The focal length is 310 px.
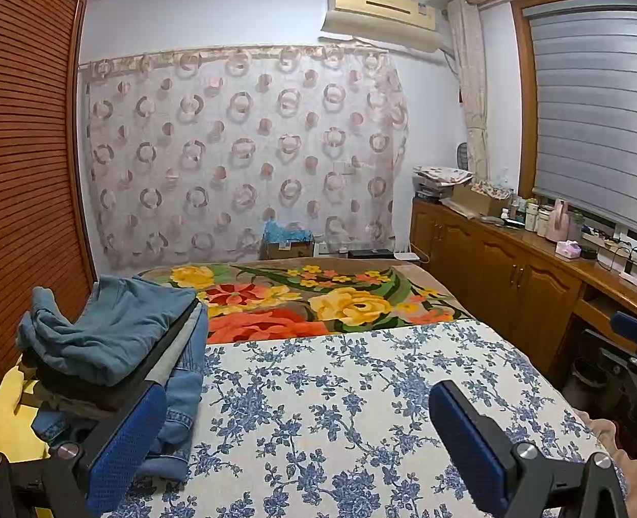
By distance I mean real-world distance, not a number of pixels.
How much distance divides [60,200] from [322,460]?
1.17 m

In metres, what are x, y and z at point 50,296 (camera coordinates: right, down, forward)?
(-0.275, 0.029, 0.238)

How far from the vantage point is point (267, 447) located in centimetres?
29.3

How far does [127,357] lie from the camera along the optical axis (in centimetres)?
23.6

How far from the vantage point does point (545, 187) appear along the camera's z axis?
162.6 centimetres

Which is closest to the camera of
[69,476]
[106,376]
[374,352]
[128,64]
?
[69,476]

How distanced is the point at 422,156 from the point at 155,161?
6.322 ft

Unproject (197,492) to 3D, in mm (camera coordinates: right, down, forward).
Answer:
(-115, 223, 226)

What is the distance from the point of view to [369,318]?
1083mm

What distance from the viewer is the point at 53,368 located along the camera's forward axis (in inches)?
7.97

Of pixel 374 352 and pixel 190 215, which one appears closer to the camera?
pixel 374 352

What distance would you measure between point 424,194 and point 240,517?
236.4 cm

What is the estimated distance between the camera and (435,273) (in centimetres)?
217.2

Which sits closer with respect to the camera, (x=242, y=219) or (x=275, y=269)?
(x=275, y=269)

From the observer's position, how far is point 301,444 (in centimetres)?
29.8

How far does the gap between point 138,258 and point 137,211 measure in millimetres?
344

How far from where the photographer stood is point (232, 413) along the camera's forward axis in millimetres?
335
